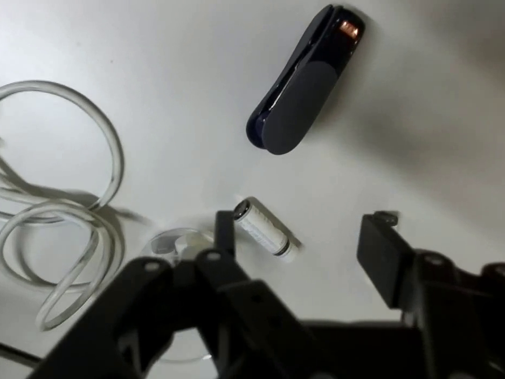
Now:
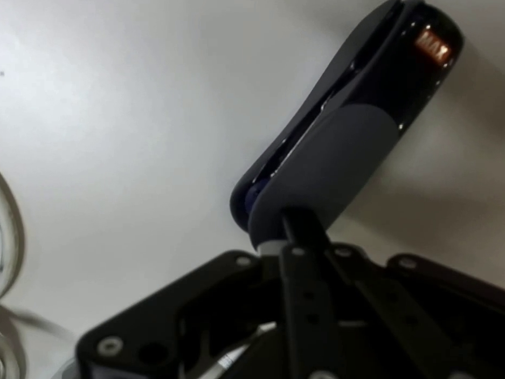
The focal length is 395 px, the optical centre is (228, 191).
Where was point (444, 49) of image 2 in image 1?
[355, 31]
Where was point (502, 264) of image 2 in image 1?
[413, 158]
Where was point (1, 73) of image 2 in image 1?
[111, 61]
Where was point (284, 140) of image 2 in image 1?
[277, 86]
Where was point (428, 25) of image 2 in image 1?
[346, 20]
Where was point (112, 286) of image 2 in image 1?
[177, 188]
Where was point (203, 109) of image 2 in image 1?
[228, 74]
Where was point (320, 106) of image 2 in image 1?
[295, 66]
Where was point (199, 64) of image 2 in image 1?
[224, 48]
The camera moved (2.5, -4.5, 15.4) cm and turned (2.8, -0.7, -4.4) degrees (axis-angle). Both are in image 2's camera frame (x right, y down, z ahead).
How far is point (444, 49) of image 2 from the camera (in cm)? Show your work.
Match in image 1: (355, 31)
Lens distortion: small
Without the rotation = (355, 31) rotated by (-2.8, 0.7, 4.4) degrees = (369, 63)
Disparity in x = 369 - 444 = -75 px
Pixels from centre = 369 - 228 = 141 px
Depth = (focal length * move right - pixels from centre * move ahead) / disparity = (395 * 2.5 - 141 * 15.4) / (-75) = (987.5 - 2171.4) / (-75) = -1183.9 / (-75) = 15.8 cm
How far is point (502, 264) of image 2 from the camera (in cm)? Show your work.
Match in image 1: (413, 158)
Lens distortion: small
Without the rotation = (413, 158) rotated by (-2.8, 0.7, 4.4) degrees = (420, 192)
Disparity in x = 420 - 502 = -82 px
Pixels from centre = 420 - 228 = 192 px
Depth = (focal length * move right - pixels from centre * move ahead) / disparity = (395 * 2.5 - 192 * 15.4) / (-82) = (987.5 - 2956.8) / (-82) = -1969.3 / (-82) = 24.0 cm
